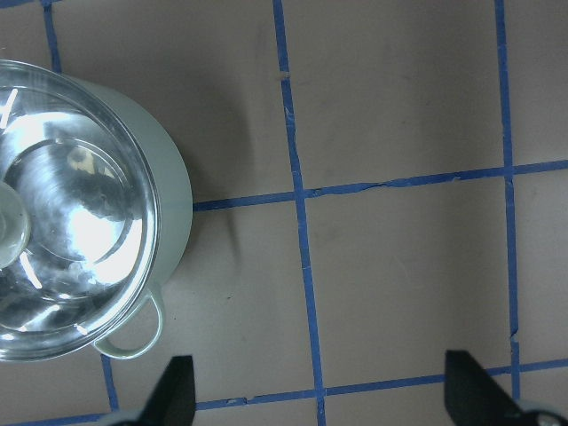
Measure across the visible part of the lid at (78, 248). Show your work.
True size ≈ 21.6 cm
Edge pixels: (78, 85), (78, 347)
Size in pixels = 347 - 85 = 262 px
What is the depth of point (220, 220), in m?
0.461
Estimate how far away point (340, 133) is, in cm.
45.1
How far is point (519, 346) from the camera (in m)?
0.487
